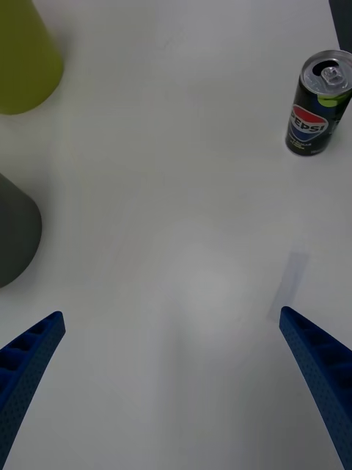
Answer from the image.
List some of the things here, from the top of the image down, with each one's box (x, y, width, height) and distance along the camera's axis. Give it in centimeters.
1. yellow-green cup: [0, 0, 63, 115], 42.2 cm
2. black pepsi can: [285, 51, 67, 105], 26.1 cm
3. dark gray cup: [0, 174, 42, 113], 35.5 cm

